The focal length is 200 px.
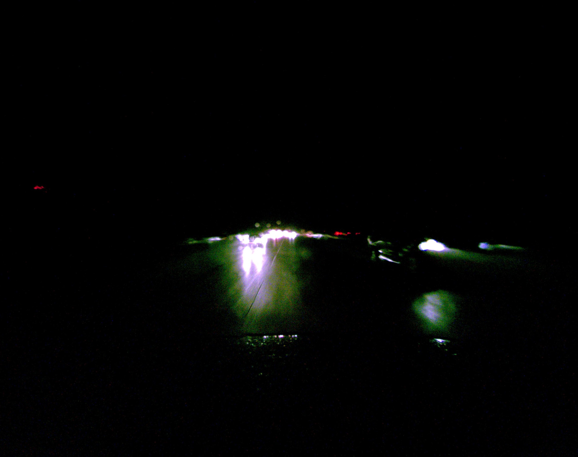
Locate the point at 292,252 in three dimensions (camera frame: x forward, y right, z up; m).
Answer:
(16.75, 0.18, -1.83)

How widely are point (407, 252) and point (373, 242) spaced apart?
158cm

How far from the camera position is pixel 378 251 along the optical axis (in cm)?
926

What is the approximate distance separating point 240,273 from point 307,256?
570 centimetres

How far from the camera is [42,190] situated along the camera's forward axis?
54.3ft

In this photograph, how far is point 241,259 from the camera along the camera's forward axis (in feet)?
43.9

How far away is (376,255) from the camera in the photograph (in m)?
9.55

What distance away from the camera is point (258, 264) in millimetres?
10803

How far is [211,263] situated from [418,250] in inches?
422

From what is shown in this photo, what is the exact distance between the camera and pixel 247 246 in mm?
25215

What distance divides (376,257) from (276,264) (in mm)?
4846

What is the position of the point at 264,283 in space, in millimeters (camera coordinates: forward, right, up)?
(1160, -147, -299)

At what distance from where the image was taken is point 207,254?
1666 centimetres

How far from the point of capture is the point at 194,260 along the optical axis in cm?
1374

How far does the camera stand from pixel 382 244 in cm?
925

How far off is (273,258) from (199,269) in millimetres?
4715

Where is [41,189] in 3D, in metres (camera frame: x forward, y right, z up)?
(17.33, -21.26, 3.55)

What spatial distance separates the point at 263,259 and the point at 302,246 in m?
10.7
